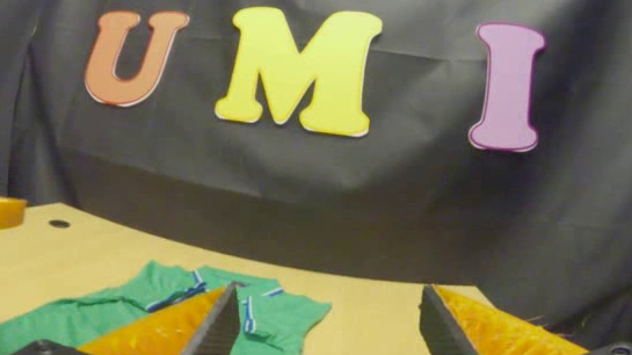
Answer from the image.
What's the z-distance of the spot at pixel (130, 146) from the camera? approximately 82.7 cm
Say the depth of the spot at pixel (299, 75). approximately 76.8 cm
I'd like the distance from the camera to the spot at pixel (247, 276). approximately 73.0 cm
depth from camera for the spot at pixel (379, 131) approximately 74.1 cm
